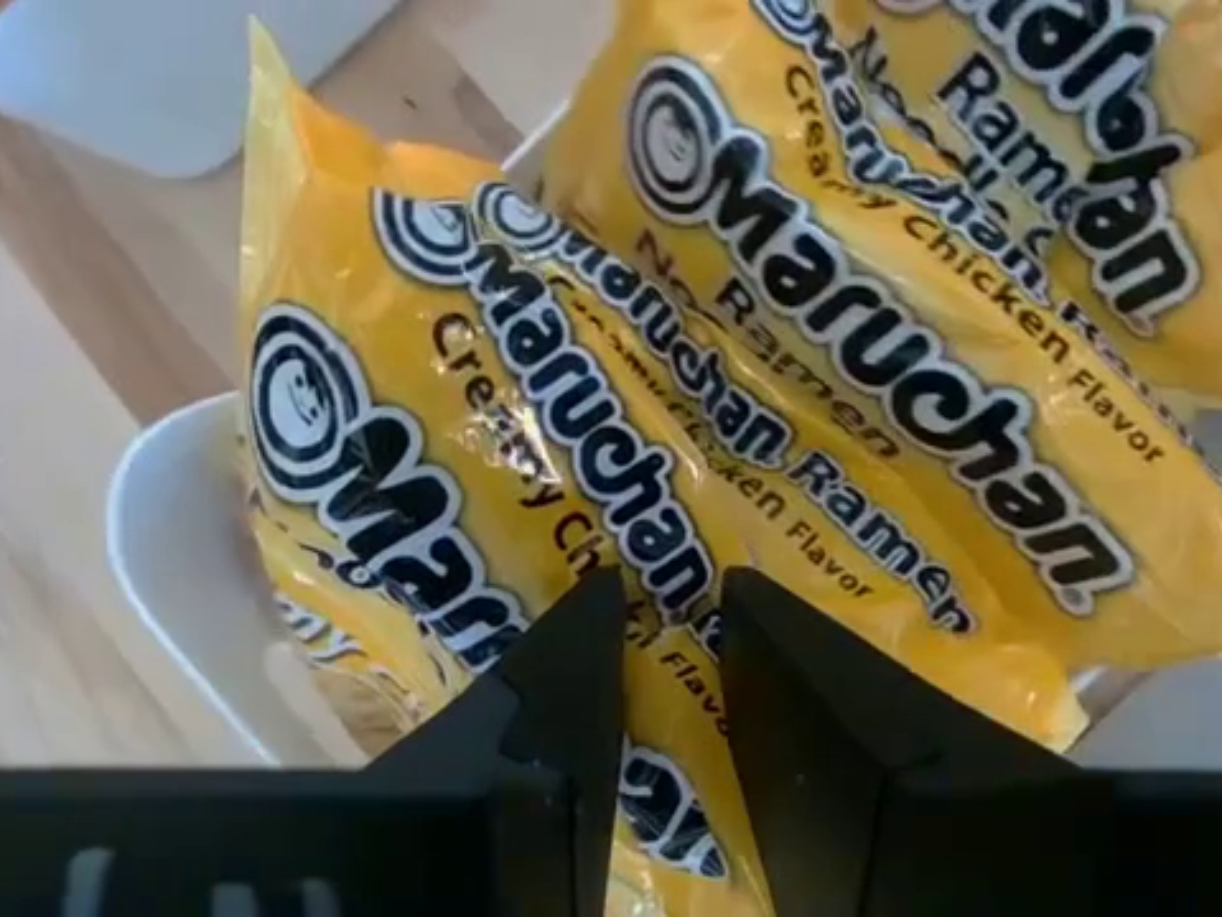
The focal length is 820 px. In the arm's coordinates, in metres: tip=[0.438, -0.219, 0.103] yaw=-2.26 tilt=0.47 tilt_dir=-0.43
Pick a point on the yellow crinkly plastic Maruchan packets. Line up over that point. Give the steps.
Yellow crinkly plastic Maruchan packets: at (793, 436)
Spot straight below the gripper: (678, 601)
Error right in the picture ≈ 0.015 m
Error up in the picture ≈ 0.023 m
Picture right, in the arm's axes = (cos(yaw), sin(yaw)) = (cos(-2.26), sin(-2.26)) = (-0.636, -0.772)
Picture up, in the arm's axes = (-sin(yaw), cos(yaw)) = (0.772, -0.636)
Move = error right × picture right + error up × picture up = 0.015 × (-0.636, -0.772) + 0.023 × (0.772, -0.636) = (0.008, -0.026) m
New position = tip + move = (0.438, -0.219) + (0.008, -0.026) = (0.446, -0.245) m
Length of the move = √(0.008² + (-0.026)²) = 0.027 m
Lined up already (within 0.02 m)? 0.027 ≥ 0.02, so no
